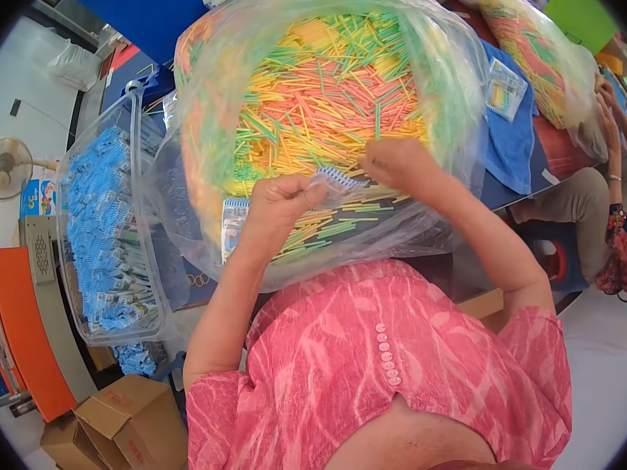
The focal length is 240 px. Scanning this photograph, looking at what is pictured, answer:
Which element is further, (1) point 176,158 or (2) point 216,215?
(2) point 216,215

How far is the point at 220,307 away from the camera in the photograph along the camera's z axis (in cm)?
26.7

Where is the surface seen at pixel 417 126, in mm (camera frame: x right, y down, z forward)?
(169, -180, 341)

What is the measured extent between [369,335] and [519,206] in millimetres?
845

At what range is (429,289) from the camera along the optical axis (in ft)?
1.024

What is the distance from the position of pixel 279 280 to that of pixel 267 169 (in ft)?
0.593

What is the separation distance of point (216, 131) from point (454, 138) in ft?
1.203

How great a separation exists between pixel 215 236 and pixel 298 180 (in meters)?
0.194

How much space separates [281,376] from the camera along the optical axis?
198 millimetres

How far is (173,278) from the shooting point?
40.8cm

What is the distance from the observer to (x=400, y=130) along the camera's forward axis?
35.4 centimetres

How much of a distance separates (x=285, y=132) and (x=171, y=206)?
21.3 centimetres

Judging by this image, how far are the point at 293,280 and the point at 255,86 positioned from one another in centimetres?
31.3

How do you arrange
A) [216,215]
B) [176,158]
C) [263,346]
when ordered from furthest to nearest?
1. [216,215]
2. [176,158]
3. [263,346]

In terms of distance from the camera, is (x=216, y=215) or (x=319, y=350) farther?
(x=216, y=215)

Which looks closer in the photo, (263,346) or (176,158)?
(263,346)

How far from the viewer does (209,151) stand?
13.14 inches

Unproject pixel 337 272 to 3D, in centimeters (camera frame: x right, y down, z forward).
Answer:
(3.5, 5.4, 34.9)

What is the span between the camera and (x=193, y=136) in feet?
1.089

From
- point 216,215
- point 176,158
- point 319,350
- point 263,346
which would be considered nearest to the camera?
point 319,350

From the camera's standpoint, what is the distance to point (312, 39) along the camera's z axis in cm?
31.7

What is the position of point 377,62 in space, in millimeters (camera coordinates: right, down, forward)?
(110, -301, 331)

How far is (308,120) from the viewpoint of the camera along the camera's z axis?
0.362 m
